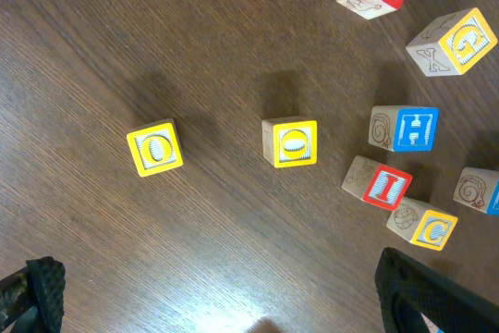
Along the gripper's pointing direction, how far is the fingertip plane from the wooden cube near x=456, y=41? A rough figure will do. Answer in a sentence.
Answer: Along the tool axis, the wooden cube near x=456, y=41 sits beyond the tool tip by 141mm.
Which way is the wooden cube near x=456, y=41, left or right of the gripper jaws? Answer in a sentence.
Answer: To line up with the wooden cube near x=456, y=41, the gripper must shift right.
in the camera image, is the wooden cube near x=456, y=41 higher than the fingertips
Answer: Yes.
